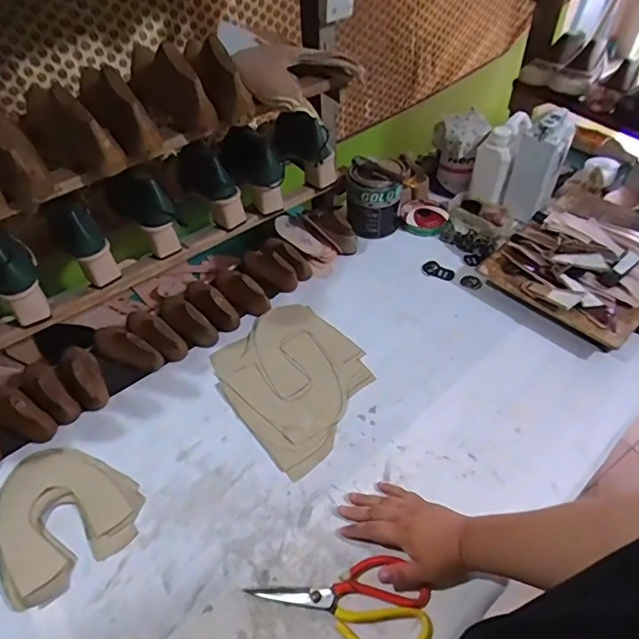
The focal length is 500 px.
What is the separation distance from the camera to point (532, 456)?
70.6 cm

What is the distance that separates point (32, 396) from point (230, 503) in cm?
36.6

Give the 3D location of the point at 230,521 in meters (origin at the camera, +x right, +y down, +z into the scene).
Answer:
(-0.117, 0.266, 0.652)

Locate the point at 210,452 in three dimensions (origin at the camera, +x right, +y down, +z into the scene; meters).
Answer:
(-0.158, 0.193, 0.723)

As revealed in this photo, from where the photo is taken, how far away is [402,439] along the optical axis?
28.41 inches

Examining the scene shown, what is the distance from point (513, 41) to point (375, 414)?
1485 mm

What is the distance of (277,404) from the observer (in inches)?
29.96

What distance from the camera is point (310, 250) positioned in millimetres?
964

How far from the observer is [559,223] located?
921 millimetres

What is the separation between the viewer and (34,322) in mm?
747

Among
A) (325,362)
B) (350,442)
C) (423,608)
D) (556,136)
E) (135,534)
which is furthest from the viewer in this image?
(556,136)

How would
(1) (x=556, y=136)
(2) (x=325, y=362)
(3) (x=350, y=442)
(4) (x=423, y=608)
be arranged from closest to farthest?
(4) (x=423, y=608)
(3) (x=350, y=442)
(2) (x=325, y=362)
(1) (x=556, y=136)

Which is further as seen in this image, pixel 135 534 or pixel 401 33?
pixel 401 33

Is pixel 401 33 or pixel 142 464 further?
pixel 401 33

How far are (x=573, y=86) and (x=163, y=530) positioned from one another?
127.5cm

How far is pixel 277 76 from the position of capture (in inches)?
29.99

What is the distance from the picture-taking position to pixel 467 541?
21.88 inches

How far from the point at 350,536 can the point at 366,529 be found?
0.89 inches

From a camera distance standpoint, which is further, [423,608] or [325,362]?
[325,362]

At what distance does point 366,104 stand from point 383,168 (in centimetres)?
54.2

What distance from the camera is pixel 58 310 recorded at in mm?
786

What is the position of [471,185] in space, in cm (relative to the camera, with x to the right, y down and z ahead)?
(32.6, -28.7, 106.5)

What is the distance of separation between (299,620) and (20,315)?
56.8 cm
